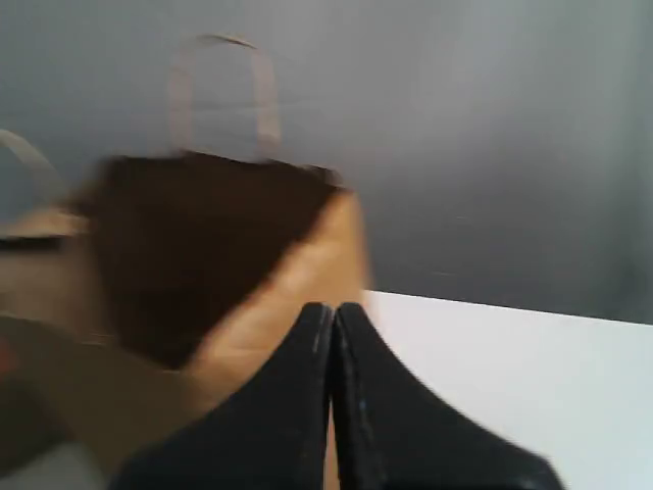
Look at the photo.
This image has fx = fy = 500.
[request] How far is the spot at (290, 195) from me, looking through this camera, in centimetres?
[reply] 35.7 cm
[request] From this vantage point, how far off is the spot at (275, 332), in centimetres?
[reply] 25.6 cm
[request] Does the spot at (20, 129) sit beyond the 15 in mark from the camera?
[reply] Yes
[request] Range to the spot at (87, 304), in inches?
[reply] 16.3 in
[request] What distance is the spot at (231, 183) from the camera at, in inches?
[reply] 14.6 in
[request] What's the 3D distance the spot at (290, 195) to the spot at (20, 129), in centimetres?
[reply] 79.9 cm
